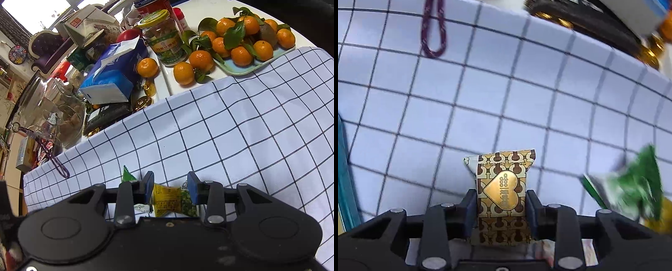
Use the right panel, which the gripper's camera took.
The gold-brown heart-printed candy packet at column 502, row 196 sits 6 inches from the camera.
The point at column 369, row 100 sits 7 inches from the camera.
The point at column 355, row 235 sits 3 inches from the camera.
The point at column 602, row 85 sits 8 inches from the camera.
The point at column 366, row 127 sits 7 inches from the camera.
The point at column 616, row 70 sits 8 inches from the camera.
